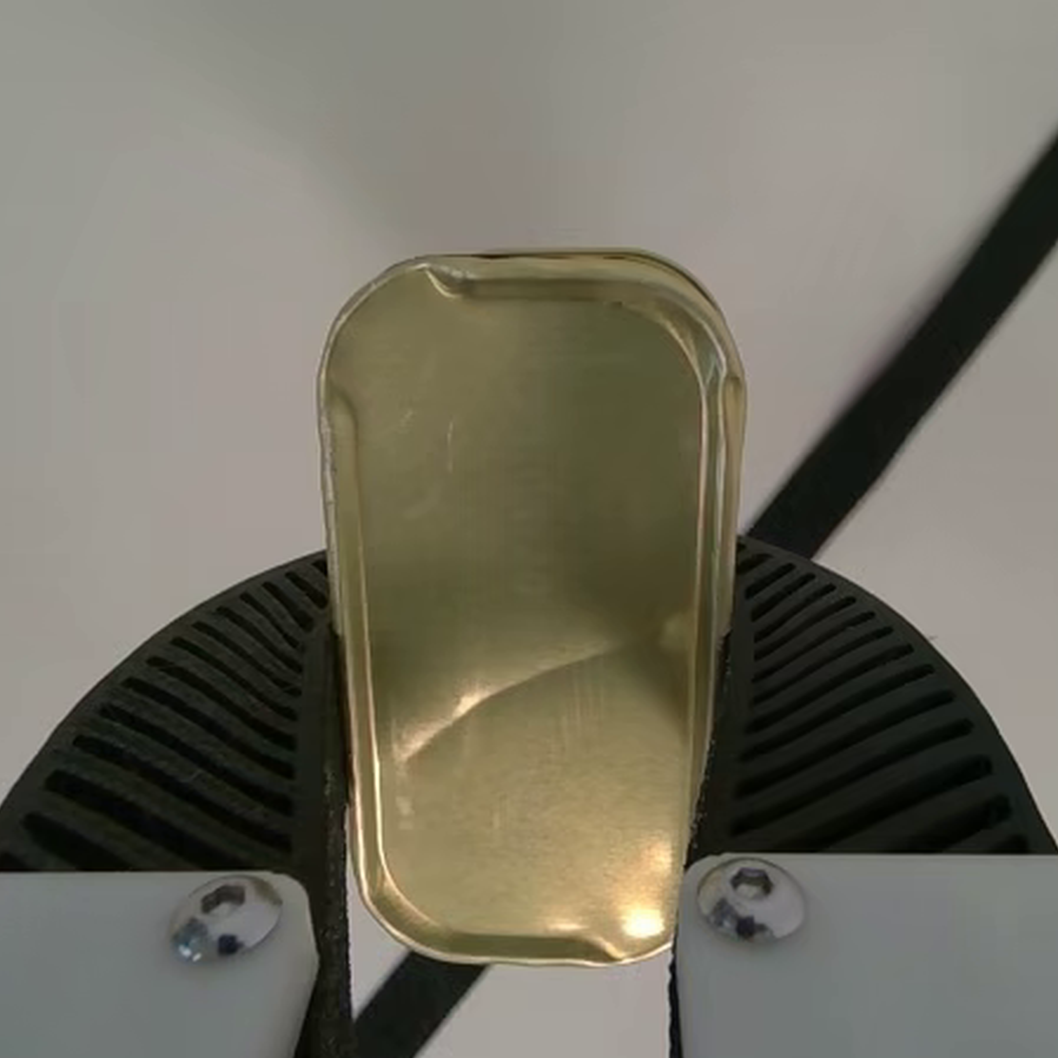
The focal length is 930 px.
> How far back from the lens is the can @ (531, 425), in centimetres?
Maybe 10.0 cm.
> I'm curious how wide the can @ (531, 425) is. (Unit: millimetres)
Probably around 45 mm.
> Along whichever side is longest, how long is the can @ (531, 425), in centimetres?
Around 8.3 cm long.
